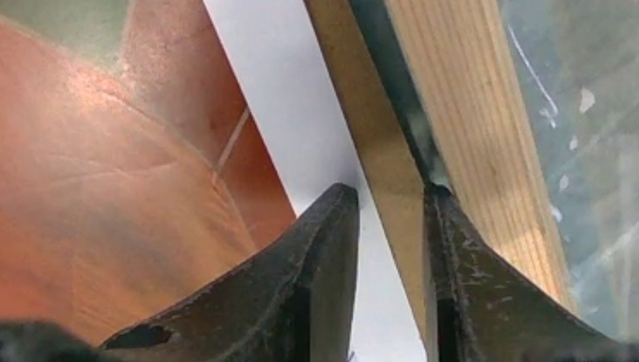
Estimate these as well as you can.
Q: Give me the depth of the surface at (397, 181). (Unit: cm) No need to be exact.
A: 15 centimetres
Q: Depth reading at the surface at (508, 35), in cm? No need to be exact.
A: 14 centimetres
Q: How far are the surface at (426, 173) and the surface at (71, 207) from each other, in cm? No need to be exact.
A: 7 centimetres
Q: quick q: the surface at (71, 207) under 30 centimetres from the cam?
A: yep
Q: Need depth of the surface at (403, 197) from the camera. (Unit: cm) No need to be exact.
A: 15 centimetres
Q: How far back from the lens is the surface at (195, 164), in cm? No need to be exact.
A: 14 centimetres
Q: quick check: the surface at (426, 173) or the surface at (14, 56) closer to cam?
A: the surface at (14, 56)
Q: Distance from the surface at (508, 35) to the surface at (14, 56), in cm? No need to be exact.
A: 9 centimetres
